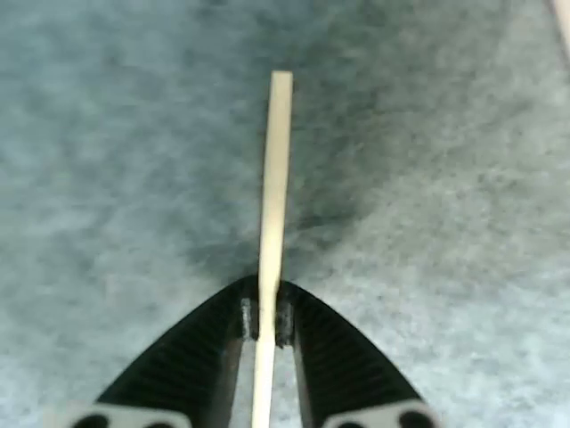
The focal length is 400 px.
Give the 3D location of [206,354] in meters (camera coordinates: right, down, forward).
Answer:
(-0.020, 0.032, 0.091)

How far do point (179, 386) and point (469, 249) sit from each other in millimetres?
84

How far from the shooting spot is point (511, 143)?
100 millimetres

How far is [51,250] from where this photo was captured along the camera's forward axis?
0.386 feet

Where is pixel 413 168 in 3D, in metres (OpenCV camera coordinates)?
(0.030, -0.012, 0.104)

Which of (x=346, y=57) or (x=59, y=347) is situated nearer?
(x=346, y=57)

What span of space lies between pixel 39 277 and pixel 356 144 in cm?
10.2

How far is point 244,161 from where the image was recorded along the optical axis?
0.105m

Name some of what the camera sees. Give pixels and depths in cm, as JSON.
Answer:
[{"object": "pale wooden chopstick", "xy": [277, 160], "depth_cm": 10.2}]

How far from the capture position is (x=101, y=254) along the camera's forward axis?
0.118 m

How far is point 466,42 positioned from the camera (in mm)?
90

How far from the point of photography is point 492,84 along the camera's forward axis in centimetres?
9.4

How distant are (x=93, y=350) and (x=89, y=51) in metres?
0.095

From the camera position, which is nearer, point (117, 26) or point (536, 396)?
point (117, 26)

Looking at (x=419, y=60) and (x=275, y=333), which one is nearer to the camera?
(x=419, y=60)

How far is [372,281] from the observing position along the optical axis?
0.397 feet

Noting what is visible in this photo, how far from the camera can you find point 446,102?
0.317ft
